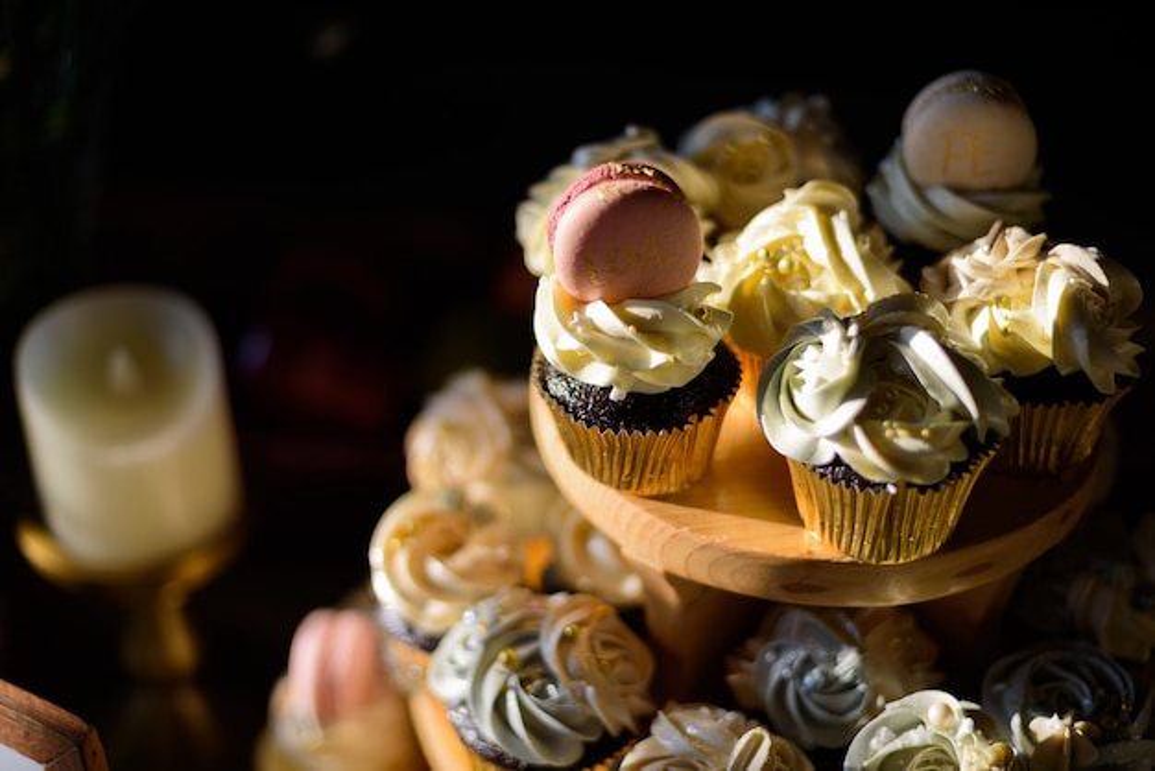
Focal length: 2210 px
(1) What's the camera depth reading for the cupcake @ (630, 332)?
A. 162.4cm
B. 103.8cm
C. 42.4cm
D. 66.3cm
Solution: D
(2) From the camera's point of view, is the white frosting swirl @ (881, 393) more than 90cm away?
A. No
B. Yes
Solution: A
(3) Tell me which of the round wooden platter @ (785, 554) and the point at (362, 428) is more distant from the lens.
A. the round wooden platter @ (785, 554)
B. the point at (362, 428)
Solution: B
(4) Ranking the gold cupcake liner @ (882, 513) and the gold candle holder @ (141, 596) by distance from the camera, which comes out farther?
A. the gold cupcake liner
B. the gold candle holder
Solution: B
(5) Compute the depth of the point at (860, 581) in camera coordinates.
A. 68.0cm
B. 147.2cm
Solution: A
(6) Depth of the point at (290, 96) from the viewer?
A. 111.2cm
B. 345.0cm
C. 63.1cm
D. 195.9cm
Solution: A
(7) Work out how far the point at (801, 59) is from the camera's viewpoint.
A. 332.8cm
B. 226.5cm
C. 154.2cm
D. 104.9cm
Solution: D
